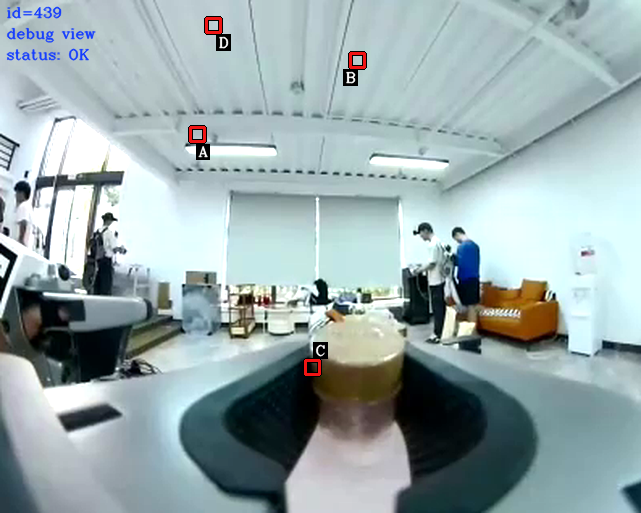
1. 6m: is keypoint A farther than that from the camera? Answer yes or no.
No
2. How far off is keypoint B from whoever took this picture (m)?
1.62m
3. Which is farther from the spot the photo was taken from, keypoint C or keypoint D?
Keypoint D
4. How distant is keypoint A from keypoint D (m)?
1.83m
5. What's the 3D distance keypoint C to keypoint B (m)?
2.30m
